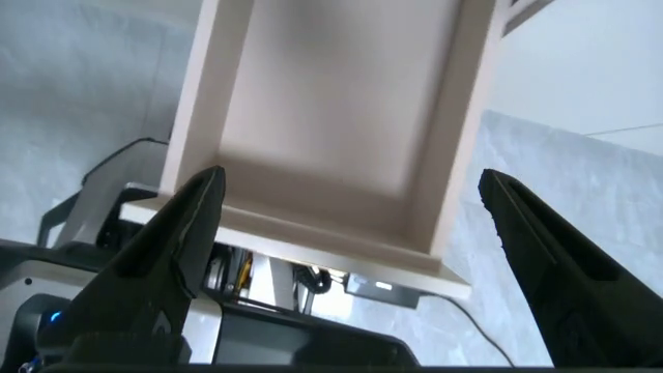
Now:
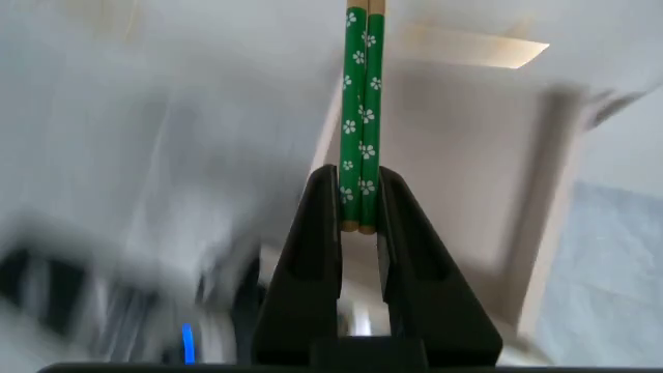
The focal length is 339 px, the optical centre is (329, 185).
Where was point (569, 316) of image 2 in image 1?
[451, 228]
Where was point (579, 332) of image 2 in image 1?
[459, 240]
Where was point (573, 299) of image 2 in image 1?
[455, 213]
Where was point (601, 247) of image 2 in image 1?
[478, 163]
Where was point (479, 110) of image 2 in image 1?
[383, 16]
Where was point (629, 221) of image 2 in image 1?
[500, 138]
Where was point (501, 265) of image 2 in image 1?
[407, 188]
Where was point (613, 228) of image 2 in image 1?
[488, 146]
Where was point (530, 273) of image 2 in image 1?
[442, 194]
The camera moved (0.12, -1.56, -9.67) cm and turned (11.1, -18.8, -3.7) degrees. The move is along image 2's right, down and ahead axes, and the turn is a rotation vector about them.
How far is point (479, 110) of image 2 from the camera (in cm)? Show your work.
Match in image 1: (383, 16)
Lens distortion: small
With the camera's turn undone = (383, 16) rotated by (-11.1, 18.8, 3.7) degrees = (509, 85)
Disparity in x = 509 - 479 = 30 px
Pixels from centre = 509 - 329 = 180 px
Depth = (focal length * move right - pixels from centre * move ahead) / disparity = (339 * 0.12 - 180 * (-9.67)) / 30 = (40.68 - (-1740.6)) / 30 = 1781.28 / 30 = 59.4 cm
